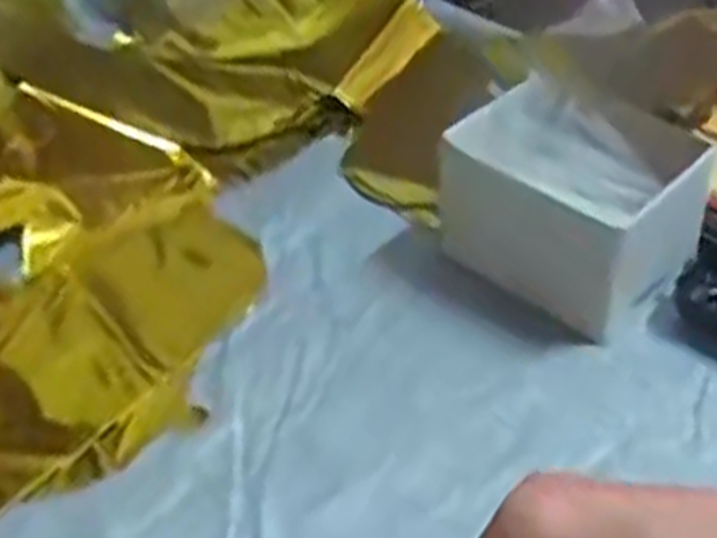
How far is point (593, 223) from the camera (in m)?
0.531
